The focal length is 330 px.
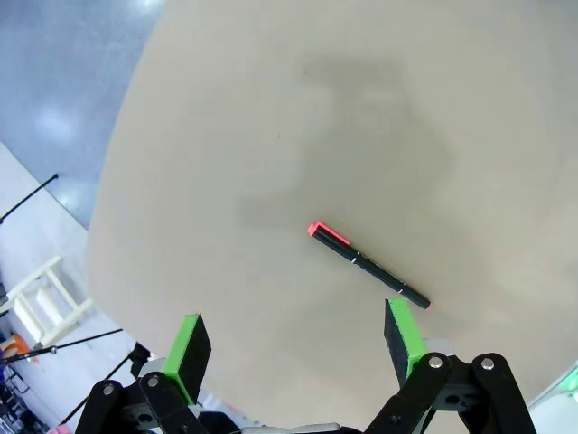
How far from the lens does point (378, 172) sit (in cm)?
26.1

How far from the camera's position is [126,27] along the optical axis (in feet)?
3.973

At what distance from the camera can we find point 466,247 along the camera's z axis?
0.855 feet

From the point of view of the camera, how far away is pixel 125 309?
0.405 meters

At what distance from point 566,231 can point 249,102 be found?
0.315m

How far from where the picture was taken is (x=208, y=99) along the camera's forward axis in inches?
10.88

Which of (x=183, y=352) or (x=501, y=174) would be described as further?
(x=501, y=174)

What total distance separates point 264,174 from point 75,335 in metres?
2.605

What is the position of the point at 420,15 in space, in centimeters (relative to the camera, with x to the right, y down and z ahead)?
(10.2, -16.2, 20.8)

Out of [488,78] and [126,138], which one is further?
[126,138]

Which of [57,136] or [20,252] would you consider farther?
[20,252]

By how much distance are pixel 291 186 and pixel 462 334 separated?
226mm

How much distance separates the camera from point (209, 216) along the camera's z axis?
0.317 metres

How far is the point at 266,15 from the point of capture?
9.36 inches

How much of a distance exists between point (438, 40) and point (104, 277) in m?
0.468

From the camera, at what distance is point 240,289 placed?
0.337 metres

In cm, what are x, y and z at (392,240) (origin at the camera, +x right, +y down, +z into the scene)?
(8.9, 1.6, 27.7)
